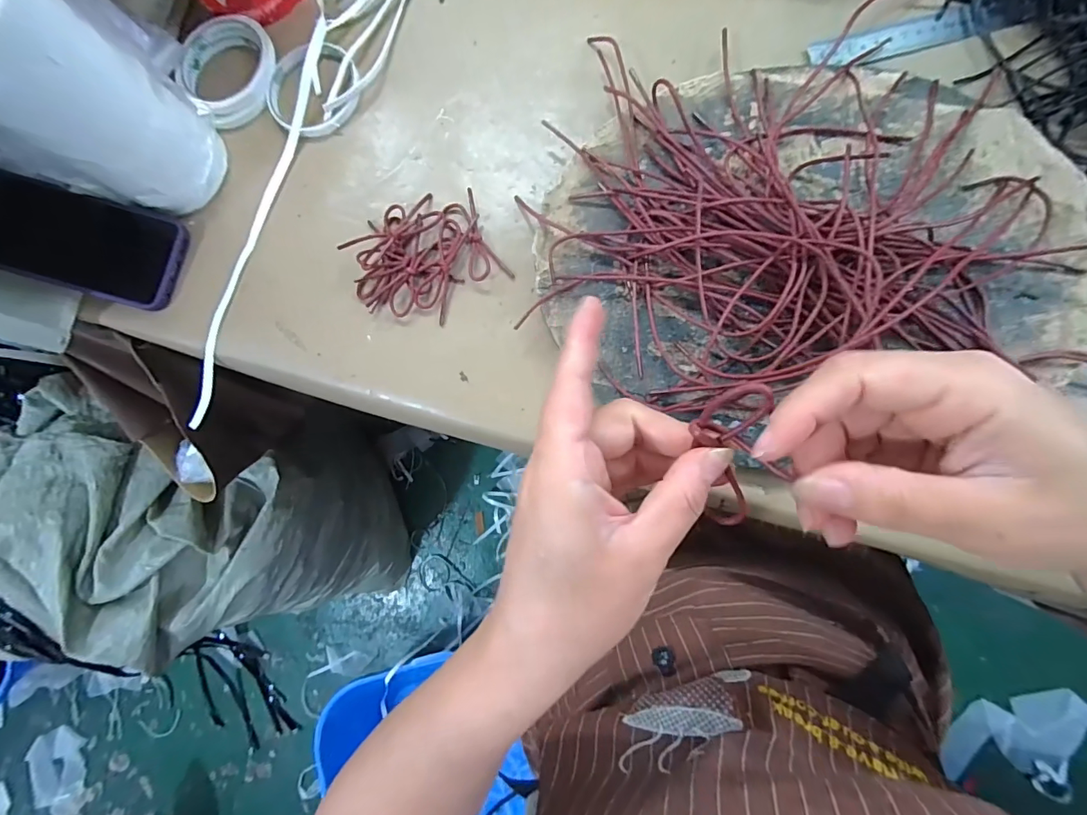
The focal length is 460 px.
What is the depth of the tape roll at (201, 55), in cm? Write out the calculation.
Opposite edges: (225, 15), (225, 130)
Actual size ≈ 9.9 cm
Apparent size = 130 − 15 = 115 px
Depth = focal length × actual size ÷ apparent size = 460 × 9.9 ÷ 115 = 39.6 cm
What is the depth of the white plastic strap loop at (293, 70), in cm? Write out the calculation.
Opposite edges: (305, 46), (305, 139)
Actual size ≈ 7.9 cm
Apparent size = 139 − 46 = 93 px
Depth = focal length × actual size ÷ apparent size = 460 × 7.9 ÷ 93 = 39.1 cm
